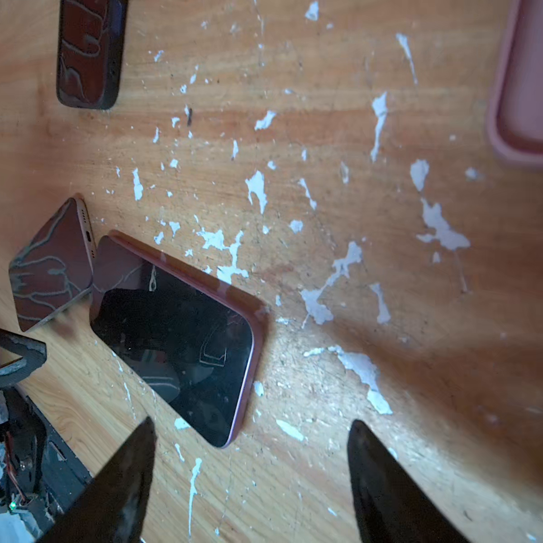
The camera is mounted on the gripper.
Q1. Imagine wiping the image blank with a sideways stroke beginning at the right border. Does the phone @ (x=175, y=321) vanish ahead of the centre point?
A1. no

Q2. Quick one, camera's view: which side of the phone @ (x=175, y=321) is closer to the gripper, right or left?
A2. right

